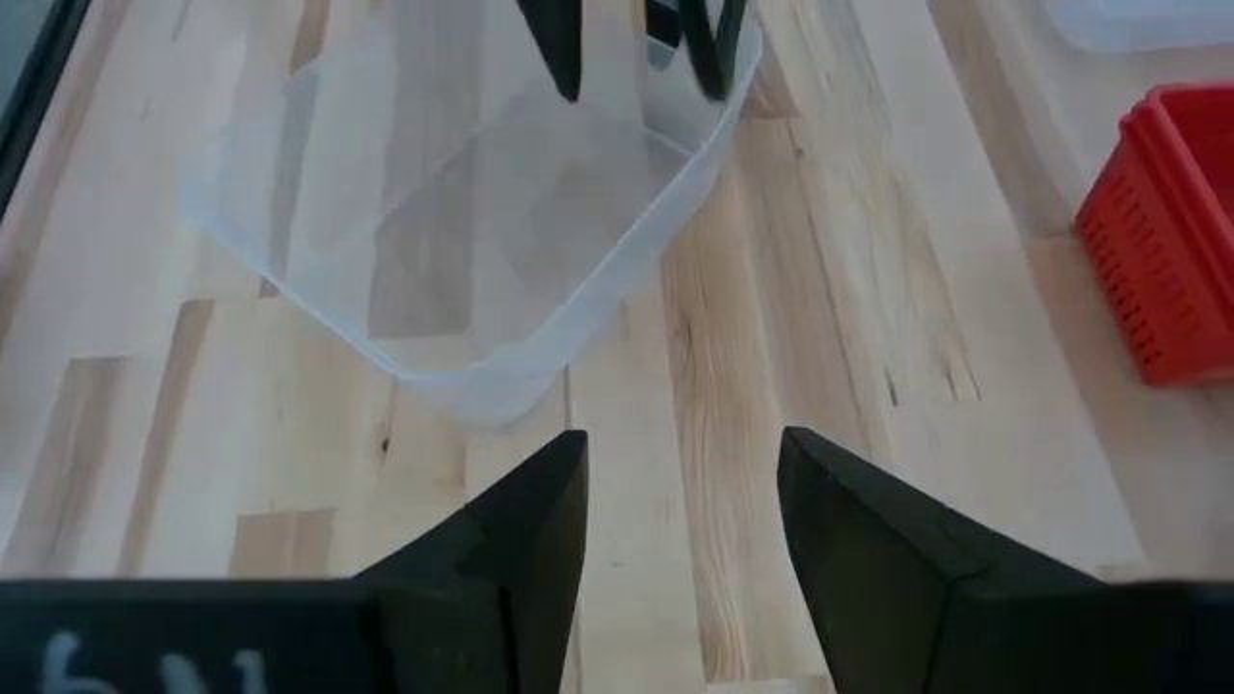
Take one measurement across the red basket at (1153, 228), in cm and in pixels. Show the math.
Actual size ≈ 11.8 cm
Edge pixels: (1154, 91), (1154, 384)
Size in the image = 384 − 91 = 293 px
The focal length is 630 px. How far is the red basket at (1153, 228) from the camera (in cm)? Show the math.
Distance = focal length × actual size / size in the image = 630 × 11.8 / 293 = 25.4 cm
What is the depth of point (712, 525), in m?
0.247
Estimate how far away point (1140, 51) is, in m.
0.353
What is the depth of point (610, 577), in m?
0.239
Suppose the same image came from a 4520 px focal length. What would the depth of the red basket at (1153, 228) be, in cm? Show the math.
Distance = focal length × actual size / size in the image = 4520 × 11.8 / 293 = 182.0 cm
